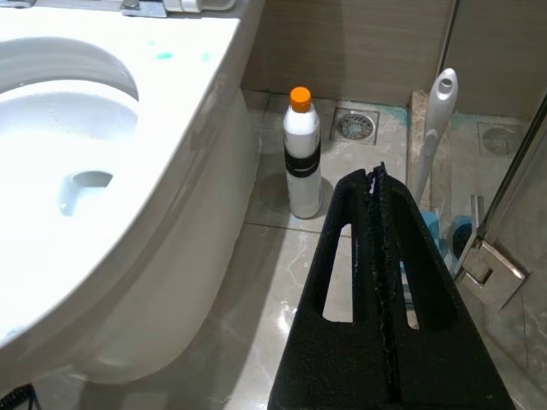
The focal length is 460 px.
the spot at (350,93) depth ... 100.8 centimetres
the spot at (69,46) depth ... 57.7 centimetres
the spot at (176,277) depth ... 62.5 centimetres
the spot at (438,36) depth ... 84.7 centimetres
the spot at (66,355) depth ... 44.2 centimetres
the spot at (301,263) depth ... 82.8 centimetres
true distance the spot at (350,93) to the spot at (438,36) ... 22.8 centimetres
